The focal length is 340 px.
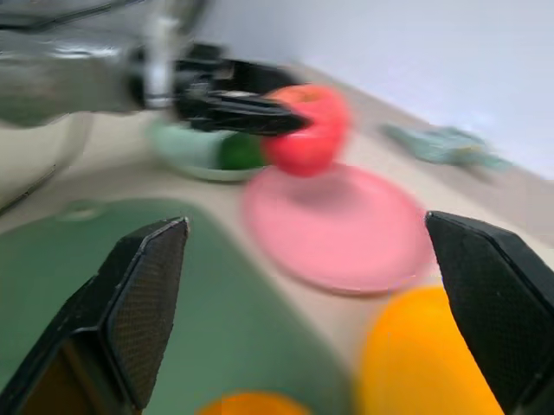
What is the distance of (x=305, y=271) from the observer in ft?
0.971

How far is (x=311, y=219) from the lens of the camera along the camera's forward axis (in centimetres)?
36.0

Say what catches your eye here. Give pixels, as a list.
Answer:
- dark green fruit [240, 151]

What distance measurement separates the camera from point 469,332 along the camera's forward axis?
3.13 inches

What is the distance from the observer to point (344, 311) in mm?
272

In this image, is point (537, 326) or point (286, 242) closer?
point (537, 326)

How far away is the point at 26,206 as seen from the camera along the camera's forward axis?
0.318 metres

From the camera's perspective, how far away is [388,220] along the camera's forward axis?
375 millimetres

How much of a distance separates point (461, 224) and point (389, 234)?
28.2 cm

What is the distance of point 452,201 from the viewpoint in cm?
44.4

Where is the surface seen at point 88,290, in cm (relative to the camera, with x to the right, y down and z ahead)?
(-3.4, 1.6, 6.3)

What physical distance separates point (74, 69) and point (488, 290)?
27.3cm

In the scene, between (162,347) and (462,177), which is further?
(462,177)

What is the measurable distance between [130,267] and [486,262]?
7.5cm

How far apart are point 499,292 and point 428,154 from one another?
52.5cm

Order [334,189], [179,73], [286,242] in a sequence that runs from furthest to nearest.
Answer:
[334,189] → [286,242] → [179,73]

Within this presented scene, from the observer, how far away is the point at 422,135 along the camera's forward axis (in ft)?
1.944

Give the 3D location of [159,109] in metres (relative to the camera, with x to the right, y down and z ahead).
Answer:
(-0.085, -0.073, 0.254)
